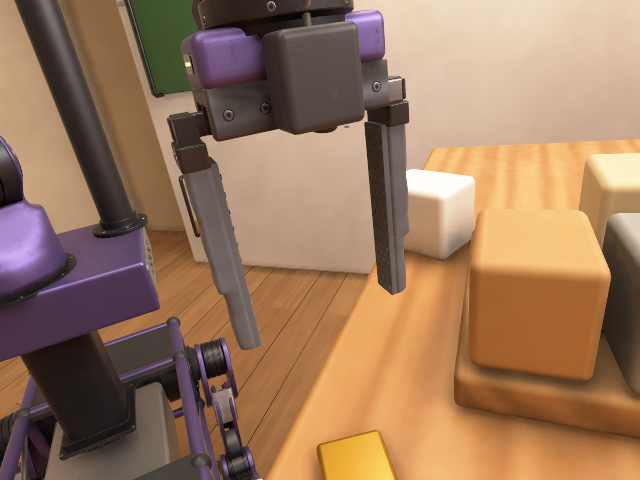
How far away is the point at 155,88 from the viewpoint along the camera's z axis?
1918 mm

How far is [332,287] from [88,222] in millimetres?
1697

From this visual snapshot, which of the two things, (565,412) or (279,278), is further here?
(279,278)

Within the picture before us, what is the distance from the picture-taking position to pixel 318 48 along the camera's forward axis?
146 mm

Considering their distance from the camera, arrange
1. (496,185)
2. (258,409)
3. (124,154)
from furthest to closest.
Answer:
(124,154) → (258,409) → (496,185)

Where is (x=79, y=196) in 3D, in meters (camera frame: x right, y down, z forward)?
(-1.496, -0.271, 2.572)

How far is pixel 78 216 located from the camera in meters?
2.571

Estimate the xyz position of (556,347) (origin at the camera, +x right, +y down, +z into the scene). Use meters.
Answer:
(0.156, 0.071, 0.273)

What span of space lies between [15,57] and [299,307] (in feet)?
6.613

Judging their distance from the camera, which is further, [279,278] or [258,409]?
[279,278]

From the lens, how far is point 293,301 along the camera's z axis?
1.939 meters

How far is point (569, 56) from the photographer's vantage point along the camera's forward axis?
4.491 feet

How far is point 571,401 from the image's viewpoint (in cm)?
27.7

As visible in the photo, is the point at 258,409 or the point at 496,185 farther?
the point at 258,409

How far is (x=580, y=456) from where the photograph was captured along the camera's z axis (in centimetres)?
27.0

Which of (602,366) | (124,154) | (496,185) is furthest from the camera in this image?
(124,154)

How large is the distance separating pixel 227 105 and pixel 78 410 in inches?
27.97

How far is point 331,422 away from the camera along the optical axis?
1.054ft

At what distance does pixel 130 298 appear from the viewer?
577mm

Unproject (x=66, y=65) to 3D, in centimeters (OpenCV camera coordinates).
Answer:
(-35.8, -24.6, 58.4)

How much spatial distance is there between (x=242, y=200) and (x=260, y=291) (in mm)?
474

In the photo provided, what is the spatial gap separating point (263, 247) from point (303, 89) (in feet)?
6.838

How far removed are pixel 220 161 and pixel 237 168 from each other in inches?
3.85
